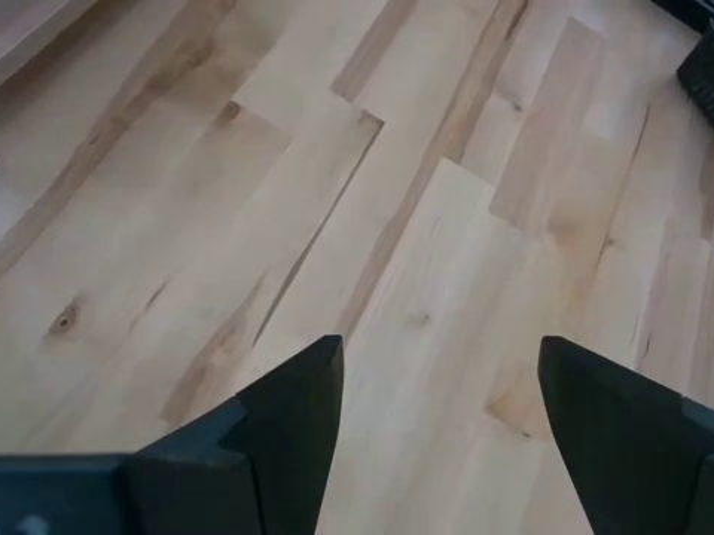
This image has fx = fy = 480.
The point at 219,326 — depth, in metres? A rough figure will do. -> 0.27
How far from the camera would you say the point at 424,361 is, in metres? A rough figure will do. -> 0.28
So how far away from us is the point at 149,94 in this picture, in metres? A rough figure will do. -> 0.30
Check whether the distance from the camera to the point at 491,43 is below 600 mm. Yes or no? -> yes
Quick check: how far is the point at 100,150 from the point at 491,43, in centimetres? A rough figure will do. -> 29
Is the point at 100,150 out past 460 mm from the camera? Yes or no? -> no
